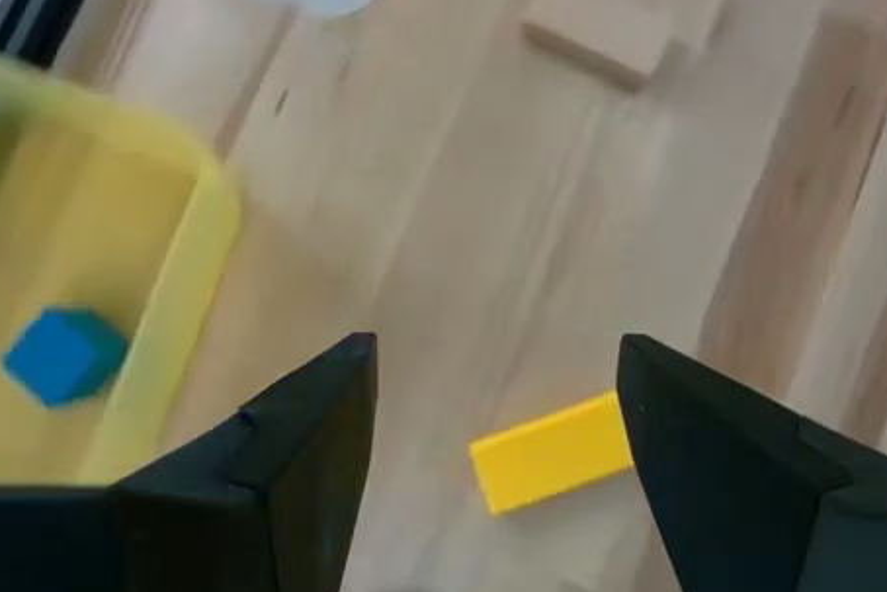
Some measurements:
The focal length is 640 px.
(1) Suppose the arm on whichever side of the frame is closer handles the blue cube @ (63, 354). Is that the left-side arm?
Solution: yes
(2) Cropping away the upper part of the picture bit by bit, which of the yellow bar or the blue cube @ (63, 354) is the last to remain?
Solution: the yellow bar
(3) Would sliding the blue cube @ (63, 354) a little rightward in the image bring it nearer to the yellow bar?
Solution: yes
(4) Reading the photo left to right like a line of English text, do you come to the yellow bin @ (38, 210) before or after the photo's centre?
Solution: before
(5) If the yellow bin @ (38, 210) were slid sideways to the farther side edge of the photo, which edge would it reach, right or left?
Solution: right
